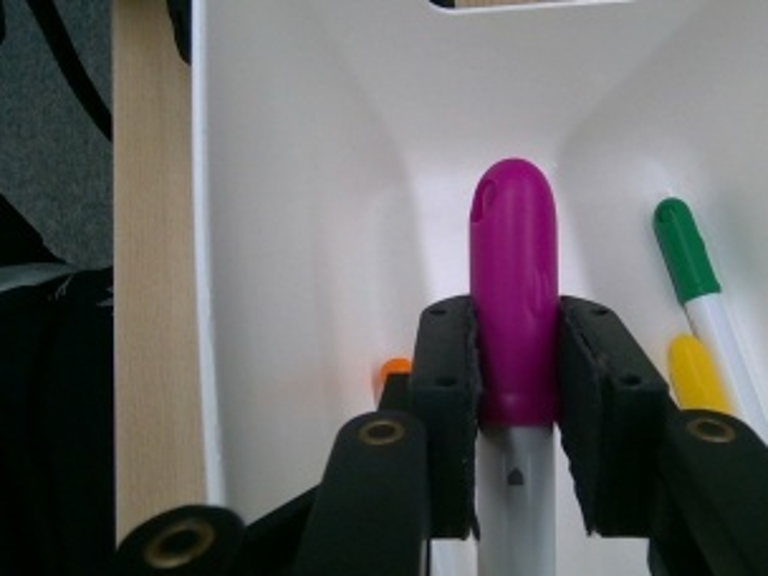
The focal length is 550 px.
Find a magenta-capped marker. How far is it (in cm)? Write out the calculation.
Location: (511, 213)
Endpoints: (471, 293), (557, 293)
Apparent size = 557 − 471 = 86 px
Real size ≈ 1.6 cm
Depth = focal length × real size / apparent size = 550 × 1.6 / 86 = 10.2 cm
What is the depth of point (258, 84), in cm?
12.1
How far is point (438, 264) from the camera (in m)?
0.236
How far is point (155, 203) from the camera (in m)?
0.237
